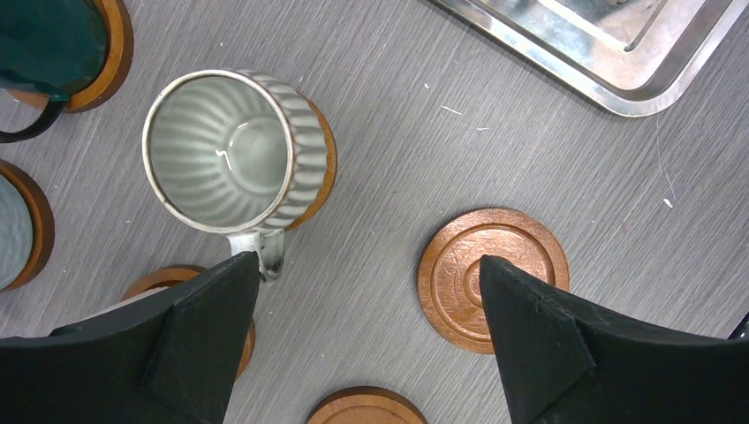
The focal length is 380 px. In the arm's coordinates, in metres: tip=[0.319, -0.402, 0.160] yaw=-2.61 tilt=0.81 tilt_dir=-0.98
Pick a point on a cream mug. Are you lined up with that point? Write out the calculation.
Cream mug: at (235, 150)
Spot straight below the gripper: (380, 227)
Error right in the picture: about -0.105 m
Error up in the picture: about 0.056 m
Picture right, in the arm's axes = (cos(yaw), sin(yaw)) = (cos(-2.61), sin(-2.61)) = (-0.862, -0.507)
Picture up, in the arm's axes = (-sin(yaw), cos(yaw)) = (0.507, -0.862)
Move = error right * picture right + error up * picture up = -0.105 * (-0.862, -0.507) + 0.056 * (0.507, -0.862) = (0.119, 0.005) m
New position = tip + move = (0.319, -0.402) + (0.119, 0.005) = (0.438, -0.397) m
Length of the move = sqrt(0.119^2 + 0.005^2) = 0.119 m
Lined up (within 0.02 m)? 0.119 >= 0.02, so no
